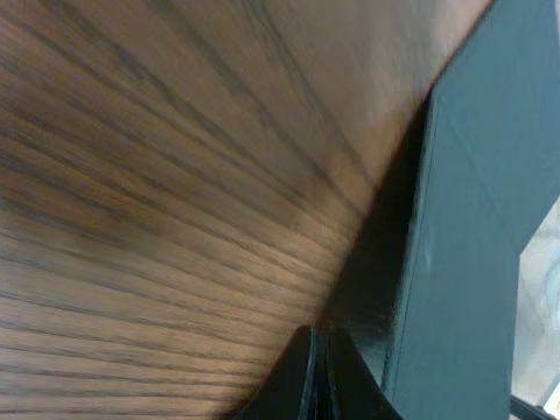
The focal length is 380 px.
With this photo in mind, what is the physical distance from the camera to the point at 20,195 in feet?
0.27

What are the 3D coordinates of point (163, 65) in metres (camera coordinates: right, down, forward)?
(-0.025, -0.032, 0.086)

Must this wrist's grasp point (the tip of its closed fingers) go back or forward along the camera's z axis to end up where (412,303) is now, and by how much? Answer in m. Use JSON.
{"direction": "forward", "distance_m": 0.032}

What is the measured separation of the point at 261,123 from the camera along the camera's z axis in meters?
0.11

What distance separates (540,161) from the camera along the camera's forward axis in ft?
0.74

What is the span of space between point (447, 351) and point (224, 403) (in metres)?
0.09

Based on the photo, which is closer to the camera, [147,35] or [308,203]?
[147,35]

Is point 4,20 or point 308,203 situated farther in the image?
point 308,203

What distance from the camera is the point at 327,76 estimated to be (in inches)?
4.36

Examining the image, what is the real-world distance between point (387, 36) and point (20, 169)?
0.342 feet

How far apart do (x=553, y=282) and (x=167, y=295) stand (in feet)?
1.45

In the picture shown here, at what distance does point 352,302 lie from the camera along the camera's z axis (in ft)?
0.56

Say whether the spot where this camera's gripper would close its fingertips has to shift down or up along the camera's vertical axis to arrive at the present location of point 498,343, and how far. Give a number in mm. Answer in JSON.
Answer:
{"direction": "down", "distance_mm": 50}

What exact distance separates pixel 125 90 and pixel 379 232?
0.368 ft

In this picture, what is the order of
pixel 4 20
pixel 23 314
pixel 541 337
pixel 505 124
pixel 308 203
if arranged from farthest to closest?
pixel 541 337, pixel 505 124, pixel 308 203, pixel 23 314, pixel 4 20

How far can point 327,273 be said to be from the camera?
0.493 ft

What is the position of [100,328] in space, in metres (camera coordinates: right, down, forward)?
(-0.047, 0.031, 0.105)

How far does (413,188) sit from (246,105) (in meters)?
0.09

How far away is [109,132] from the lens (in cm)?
8.6

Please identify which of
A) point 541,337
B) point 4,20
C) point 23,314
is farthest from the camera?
point 541,337

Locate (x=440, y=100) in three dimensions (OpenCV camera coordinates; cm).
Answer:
(6.2, -4.2, 14.2)

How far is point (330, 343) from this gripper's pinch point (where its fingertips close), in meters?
0.01

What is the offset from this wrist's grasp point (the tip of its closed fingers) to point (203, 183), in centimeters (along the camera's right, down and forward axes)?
(-2.9, -4.1, 0.9)

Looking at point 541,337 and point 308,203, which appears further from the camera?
point 541,337

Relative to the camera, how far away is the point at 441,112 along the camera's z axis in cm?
14.2

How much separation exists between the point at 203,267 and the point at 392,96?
8.5cm

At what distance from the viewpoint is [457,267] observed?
166mm
